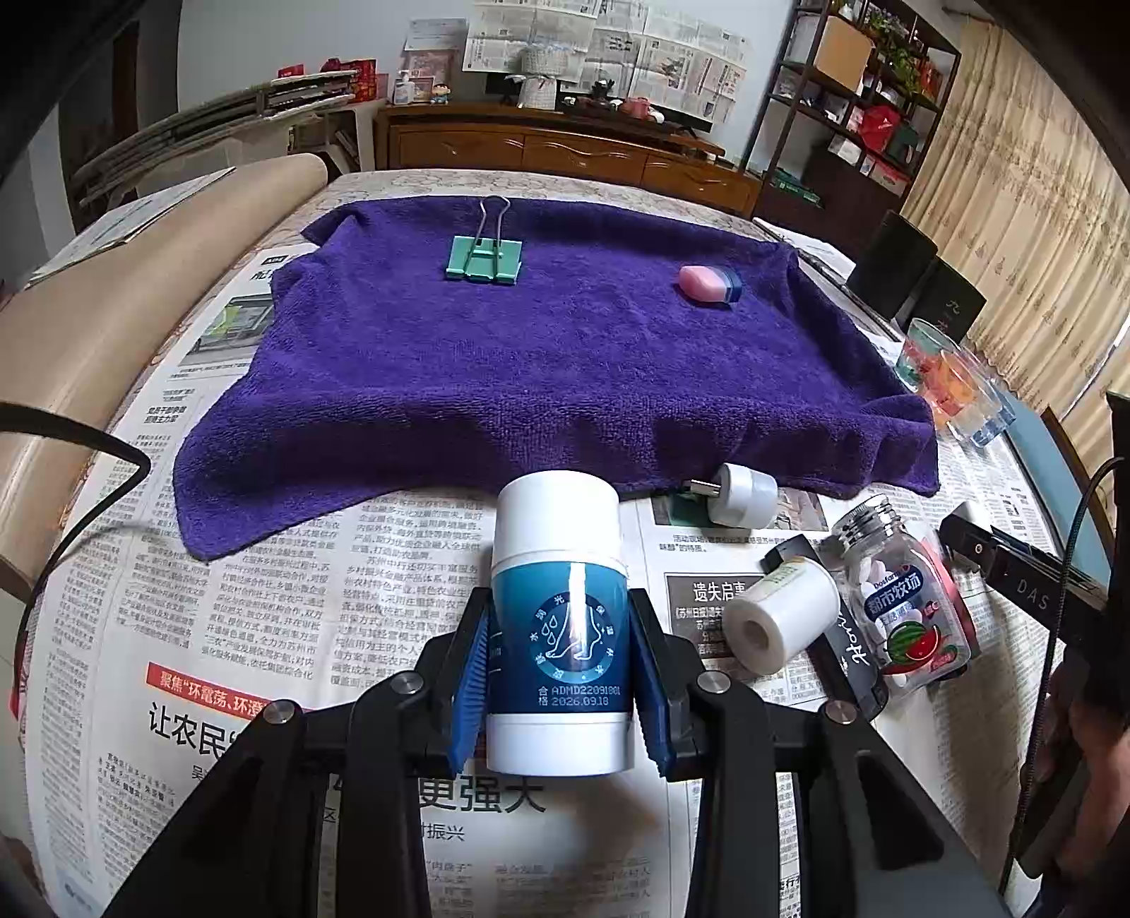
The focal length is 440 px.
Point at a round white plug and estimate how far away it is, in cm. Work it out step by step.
Position in the image: (739, 492)
Edges: (735, 528), (754, 470)
Size in the image = sqrt((754 - 735)^2 + (528 - 470)^2) = 61 px
Actual size ≈ 2.1 cm
Distance from the camera = focal length * actual size / size in the image = 440 * 2.1 / 61 = 15.1 cm
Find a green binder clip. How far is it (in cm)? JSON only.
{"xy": [484, 257], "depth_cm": 21.7}
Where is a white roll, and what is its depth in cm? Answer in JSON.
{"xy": [780, 614], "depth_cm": 10.9}
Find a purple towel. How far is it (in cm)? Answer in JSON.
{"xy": [536, 368], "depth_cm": 18.4}
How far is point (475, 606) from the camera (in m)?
0.099
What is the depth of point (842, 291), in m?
0.372
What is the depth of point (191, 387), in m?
0.155
